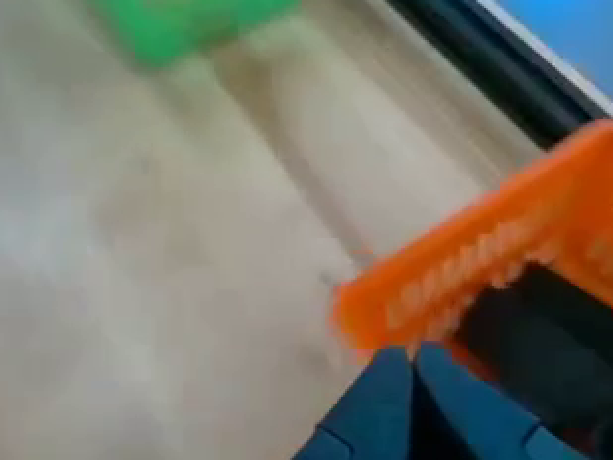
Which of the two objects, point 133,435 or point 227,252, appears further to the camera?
point 227,252

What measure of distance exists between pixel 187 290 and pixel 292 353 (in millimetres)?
47

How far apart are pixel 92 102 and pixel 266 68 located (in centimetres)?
7.9

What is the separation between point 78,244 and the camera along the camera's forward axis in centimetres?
25.4

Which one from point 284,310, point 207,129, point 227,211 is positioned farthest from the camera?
point 207,129

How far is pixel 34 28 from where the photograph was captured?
0.327 m

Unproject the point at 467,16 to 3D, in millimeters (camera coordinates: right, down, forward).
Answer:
(72, -94, 284)

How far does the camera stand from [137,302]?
0.778 ft

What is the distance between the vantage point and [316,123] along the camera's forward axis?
0.916 ft

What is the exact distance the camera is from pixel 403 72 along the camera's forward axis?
293 millimetres

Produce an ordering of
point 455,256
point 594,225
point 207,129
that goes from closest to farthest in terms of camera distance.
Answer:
1. point 455,256
2. point 594,225
3. point 207,129

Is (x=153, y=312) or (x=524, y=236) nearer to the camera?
(x=524, y=236)

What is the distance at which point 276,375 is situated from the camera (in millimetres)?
217

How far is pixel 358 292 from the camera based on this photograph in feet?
0.547

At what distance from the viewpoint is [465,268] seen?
0.189 meters

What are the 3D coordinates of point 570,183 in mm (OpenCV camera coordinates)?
(82, -14, 194)

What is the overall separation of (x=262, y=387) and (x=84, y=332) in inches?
2.68

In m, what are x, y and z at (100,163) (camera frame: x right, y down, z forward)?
(-0.085, -0.027, 0.276)

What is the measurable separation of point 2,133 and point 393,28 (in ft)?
0.597

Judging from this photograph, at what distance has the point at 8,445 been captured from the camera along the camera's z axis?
21.1 cm

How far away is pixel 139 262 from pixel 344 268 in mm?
77

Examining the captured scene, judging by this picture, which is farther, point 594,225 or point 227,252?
point 227,252

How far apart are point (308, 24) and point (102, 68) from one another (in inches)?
3.88
